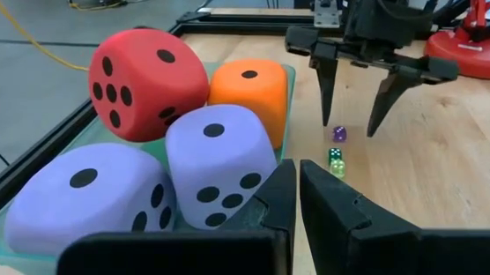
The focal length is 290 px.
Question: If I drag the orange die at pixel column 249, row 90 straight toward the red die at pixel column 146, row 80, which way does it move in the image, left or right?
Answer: left

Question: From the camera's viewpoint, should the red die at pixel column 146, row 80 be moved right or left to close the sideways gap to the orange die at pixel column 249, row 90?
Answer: right

